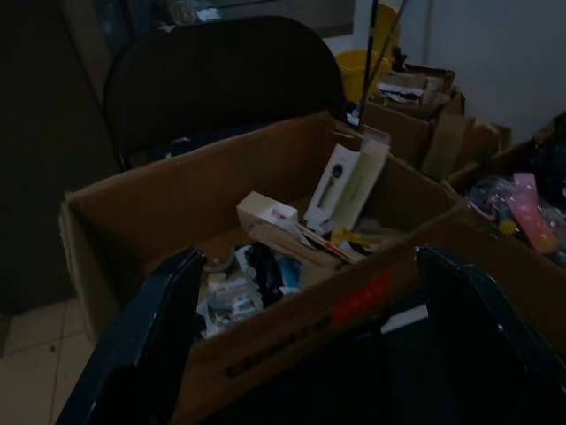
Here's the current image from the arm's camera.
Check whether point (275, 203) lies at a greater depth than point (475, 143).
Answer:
No.
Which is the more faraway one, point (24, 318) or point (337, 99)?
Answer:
point (24, 318)
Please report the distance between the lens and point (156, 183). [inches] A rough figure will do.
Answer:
21
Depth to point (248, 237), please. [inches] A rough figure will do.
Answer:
26
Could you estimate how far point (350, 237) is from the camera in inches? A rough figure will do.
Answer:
22
